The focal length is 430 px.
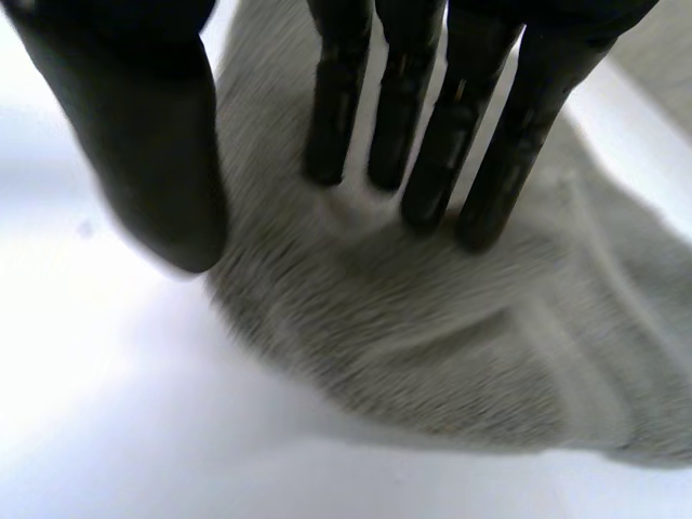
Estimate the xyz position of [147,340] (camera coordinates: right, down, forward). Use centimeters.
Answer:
(-11.8, 5.1, 25.8)

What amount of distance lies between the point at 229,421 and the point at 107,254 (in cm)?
13.7

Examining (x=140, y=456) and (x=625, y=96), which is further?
(x=625, y=96)

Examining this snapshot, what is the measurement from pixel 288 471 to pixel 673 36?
764 millimetres

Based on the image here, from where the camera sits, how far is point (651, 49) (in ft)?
2.08

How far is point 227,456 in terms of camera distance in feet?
0.77

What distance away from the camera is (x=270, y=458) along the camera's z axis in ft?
0.78

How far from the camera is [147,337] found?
0.847 feet

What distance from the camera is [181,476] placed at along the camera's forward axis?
225 millimetres

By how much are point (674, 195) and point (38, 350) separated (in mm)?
611

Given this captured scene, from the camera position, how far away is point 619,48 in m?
0.67

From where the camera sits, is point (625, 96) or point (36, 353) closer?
point (36, 353)

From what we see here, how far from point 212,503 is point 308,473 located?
5.2 cm

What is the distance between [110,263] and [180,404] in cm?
10.6

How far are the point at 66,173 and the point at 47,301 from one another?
0.10 metres

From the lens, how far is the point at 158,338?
25.8 cm

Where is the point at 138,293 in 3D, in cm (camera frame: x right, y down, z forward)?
(-13.0, 2.4, 27.2)

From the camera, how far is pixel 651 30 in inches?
24.85

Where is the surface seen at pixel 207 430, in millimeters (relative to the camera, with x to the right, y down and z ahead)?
(-76, 98, 238)

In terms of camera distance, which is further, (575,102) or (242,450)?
(575,102)

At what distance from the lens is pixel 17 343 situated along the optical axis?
24.5 cm
